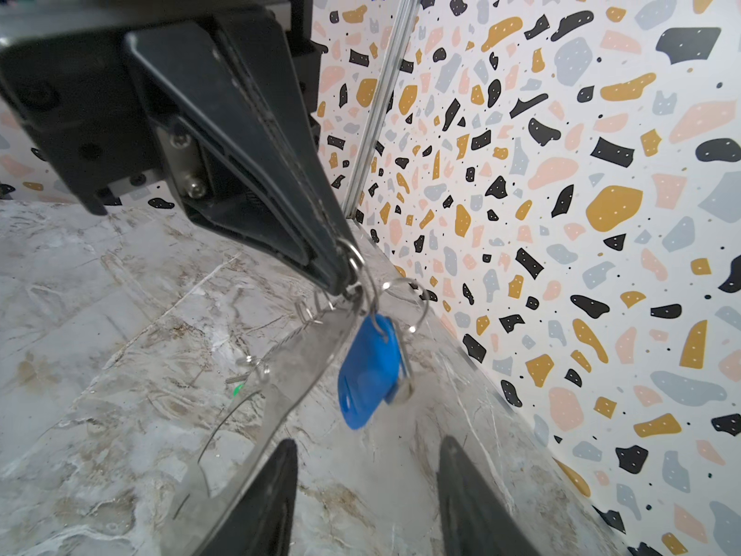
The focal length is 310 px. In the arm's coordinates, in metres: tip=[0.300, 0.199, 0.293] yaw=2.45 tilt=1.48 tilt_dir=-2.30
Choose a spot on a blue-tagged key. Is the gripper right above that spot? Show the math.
Blue-tagged key: pixel (368, 369)
Where the gripper would land: below the image
Gap right in the image: about -0.004 m
Gap up in the image: about 0.013 m
Image right, in the arm's axes = (cos(yaw), sin(yaw)) = (cos(2.45), sin(2.45)) = (-0.770, 0.638)
Image up, in the arm's axes = (-sin(yaw), cos(yaw)) = (-0.638, -0.770)
Move = gap right * image right + gap up * image up = -0.004 * (-0.770, 0.638) + 0.013 * (-0.638, -0.770) = (-0.005, -0.013) m
Goal = tip + move = (0.300, 0.199) + (-0.005, -0.013) = (0.295, 0.186) m
Length of the move = sqrt((-0.005)^2 + (-0.013)^2) = 0.014 m
Lined up (within 0.02 m)? 0.014 < 0.02, so yes
